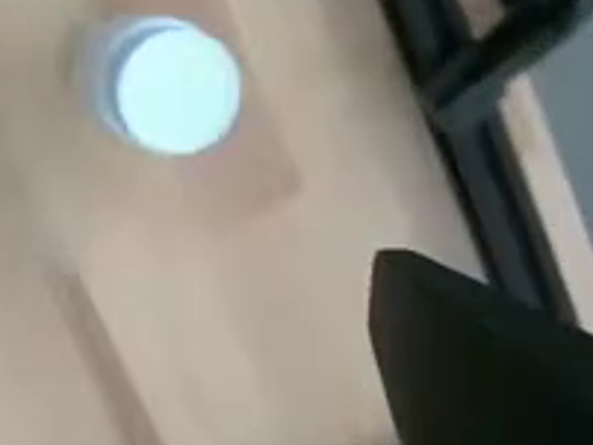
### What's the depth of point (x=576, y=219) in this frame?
40.9cm

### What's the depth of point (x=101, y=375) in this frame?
35.3cm

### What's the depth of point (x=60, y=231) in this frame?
33.5cm

